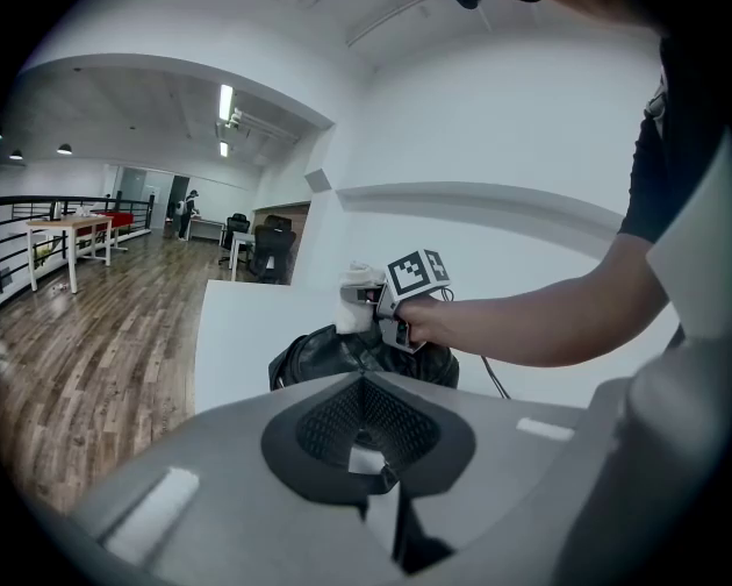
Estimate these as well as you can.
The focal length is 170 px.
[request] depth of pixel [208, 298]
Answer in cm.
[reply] roughly 45.2 centimetres
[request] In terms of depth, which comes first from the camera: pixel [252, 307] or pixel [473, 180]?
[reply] pixel [252, 307]
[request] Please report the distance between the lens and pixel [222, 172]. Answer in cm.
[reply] roughly 357.9 centimetres
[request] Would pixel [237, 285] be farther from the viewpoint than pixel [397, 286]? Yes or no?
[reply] yes
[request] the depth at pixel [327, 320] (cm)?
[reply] roughly 58.7 centimetres
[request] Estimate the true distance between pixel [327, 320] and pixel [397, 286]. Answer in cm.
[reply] roughly 39.2 centimetres
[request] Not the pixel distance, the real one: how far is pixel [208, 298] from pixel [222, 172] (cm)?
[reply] roughly 594.3 centimetres
